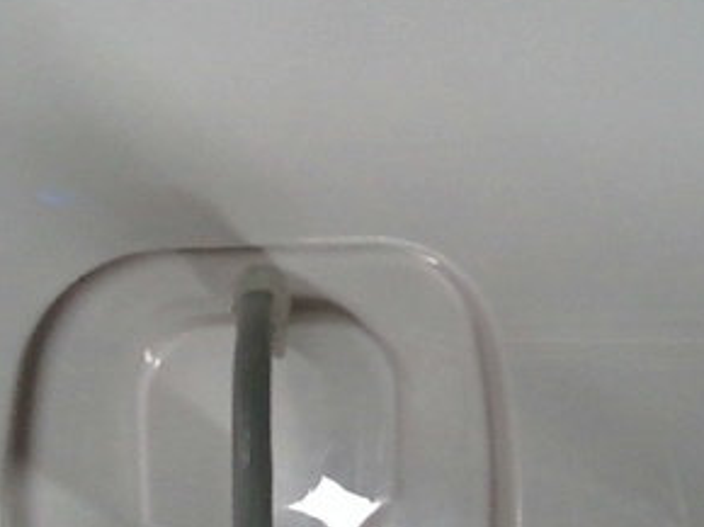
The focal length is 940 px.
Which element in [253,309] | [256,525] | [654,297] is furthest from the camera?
[654,297]

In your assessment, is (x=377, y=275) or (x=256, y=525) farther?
(x=377, y=275)

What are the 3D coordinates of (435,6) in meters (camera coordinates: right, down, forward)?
(0.016, -0.049, 0.180)

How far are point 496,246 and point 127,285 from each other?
0.074 metres

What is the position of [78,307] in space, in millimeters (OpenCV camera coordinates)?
(-54, 9, 184)

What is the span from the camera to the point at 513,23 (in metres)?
0.183

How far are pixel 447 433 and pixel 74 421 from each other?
7.7cm

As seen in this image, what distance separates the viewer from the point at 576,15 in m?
0.184

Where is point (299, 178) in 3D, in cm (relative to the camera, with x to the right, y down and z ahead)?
(-1.0, -1.6, 18.1)

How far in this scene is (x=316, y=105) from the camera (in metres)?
0.178

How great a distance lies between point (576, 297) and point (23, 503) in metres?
0.119

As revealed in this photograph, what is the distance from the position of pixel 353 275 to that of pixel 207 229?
0.100 ft

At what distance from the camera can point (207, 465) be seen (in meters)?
0.192

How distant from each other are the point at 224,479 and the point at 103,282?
47mm

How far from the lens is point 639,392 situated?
7.81 inches

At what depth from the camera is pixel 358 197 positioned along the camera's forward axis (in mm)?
184

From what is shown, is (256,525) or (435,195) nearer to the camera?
(256,525)

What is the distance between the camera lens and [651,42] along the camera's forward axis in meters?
0.186

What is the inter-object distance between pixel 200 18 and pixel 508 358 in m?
0.091

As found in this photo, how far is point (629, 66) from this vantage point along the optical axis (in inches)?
7.34

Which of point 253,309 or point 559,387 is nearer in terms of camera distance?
point 253,309

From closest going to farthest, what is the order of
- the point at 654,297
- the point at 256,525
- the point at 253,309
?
the point at 256,525
the point at 253,309
the point at 654,297

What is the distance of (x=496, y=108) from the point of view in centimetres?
18.4
